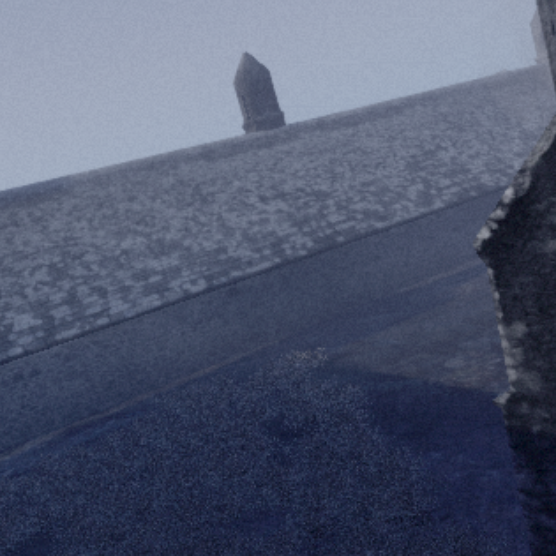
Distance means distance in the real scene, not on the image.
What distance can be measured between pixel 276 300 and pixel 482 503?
14954 millimetres

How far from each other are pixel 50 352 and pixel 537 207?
55.5ft

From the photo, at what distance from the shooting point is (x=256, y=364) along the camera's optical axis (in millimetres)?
19824

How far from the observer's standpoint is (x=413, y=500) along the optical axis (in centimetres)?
859

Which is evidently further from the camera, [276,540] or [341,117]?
[341,117]

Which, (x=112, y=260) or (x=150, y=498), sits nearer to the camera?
(x=150, y=498)

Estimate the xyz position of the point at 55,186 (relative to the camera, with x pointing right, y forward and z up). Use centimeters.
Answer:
(-1002, 2485, 407)

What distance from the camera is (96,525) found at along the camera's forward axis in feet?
34.1

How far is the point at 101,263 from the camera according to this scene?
21569 mm

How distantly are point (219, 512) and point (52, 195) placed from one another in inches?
739

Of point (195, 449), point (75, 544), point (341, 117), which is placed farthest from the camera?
point (341, 117)

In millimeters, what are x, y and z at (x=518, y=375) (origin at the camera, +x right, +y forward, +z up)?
(2607, 6355, -1080)

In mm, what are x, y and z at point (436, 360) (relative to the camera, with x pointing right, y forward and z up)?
(4141, 15170, -2224)

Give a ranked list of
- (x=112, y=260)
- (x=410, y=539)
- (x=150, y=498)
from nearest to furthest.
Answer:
(x=410, y=539)
(x=150, y=498)
(x=112, y=260)

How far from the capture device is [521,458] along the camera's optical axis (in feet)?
21.6

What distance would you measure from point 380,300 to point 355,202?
4924 millimetres

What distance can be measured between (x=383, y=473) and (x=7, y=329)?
14.8 meters

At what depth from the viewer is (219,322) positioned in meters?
21.7

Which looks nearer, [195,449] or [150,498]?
[150,498]

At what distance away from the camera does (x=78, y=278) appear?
20.9m

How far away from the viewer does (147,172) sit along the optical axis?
87.0ft

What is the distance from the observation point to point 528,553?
721cm

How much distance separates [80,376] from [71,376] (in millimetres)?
300
